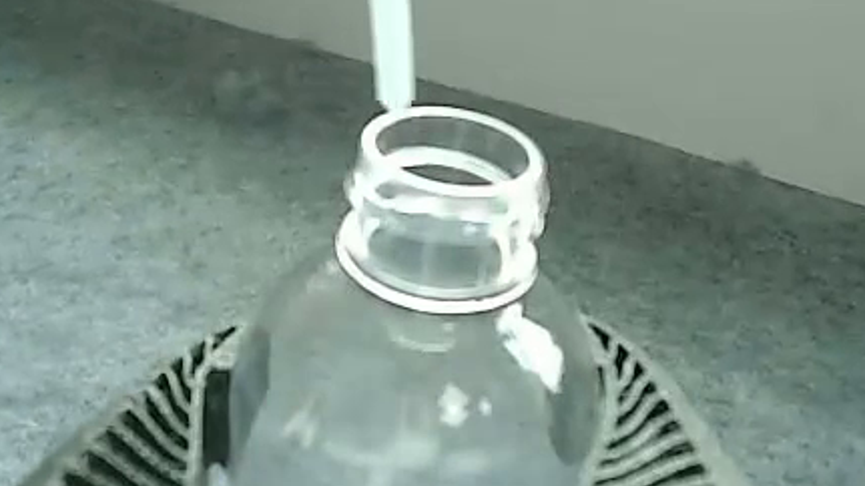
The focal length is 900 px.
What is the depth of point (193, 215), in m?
0.373
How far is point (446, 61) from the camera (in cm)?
49.8
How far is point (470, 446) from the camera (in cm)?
9.5
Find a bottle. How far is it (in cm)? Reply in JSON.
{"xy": [414, 380], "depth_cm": 9.6}
